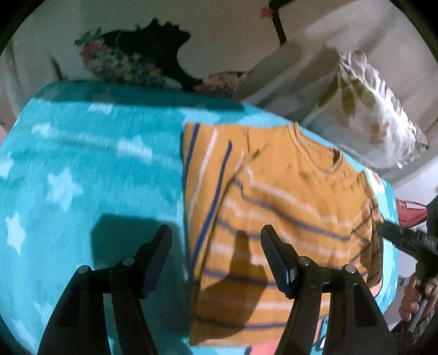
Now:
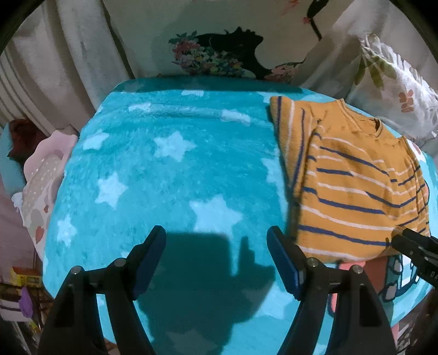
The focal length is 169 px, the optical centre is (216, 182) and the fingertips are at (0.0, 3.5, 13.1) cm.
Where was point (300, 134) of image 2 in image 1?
[215, 183]
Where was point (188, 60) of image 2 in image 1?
[98, 66]
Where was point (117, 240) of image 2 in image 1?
[28, 290]
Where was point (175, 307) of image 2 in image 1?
out of view
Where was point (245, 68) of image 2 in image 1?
[167, 76]
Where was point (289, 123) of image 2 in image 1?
[201, 167]
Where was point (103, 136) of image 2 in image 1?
[9, 163]
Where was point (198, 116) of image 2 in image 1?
[92, 147]
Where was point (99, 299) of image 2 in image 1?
out of view
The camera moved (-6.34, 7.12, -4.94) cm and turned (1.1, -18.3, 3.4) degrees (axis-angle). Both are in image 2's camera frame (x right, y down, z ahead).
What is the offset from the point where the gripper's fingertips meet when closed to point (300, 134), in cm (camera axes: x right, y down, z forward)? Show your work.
In image 1: (215, 183)
Lens distortion: too large to triangulate
Depth by eye ≈ 19.6 cm
Right of the camera ≈ 11.0 cm
Down from the camera ≈ -6.5 cm
From the fingertips = (right, down, depth) − fingertips = (11.0, -6.5, 19.6) − (0.0, 3.5, 13.1) = (11.0, -10.0, 6.5) cm
If I closed now, would that point be between the fingertips? no
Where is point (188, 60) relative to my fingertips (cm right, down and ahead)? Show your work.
In image 1: (98, 66)
Lens distortion: large, but it mostly cancels out here
With the camera's turn undone = (98, 66) rotated by (-1.1, 18.3, -3.4) degrees = (161, 92)
Disparity in y = 92 − 60 = 32 px
Pixels from centre = 92 − 182 = -90 px
Depth = (focal length × move down − pixels from centre × move ahead) / disparity = (169 × 7.12 − (-90) × (-4.94)) / 32 = (1203.28 − 444.6) / 32 = 758.68 / 32 = 23.7 cm
Right of the camera ≈ -4.9 cm
Down from the camera ≈ -21.7 cm
From the fingertips = (right, down, depth) − fingertips = (-4.9, -21.7, 23.7) − (0.0, 3.5, 13.1) = (-4.9, -25.2, 10.6) cm
If I closed now, would that point be between the fingertips? no
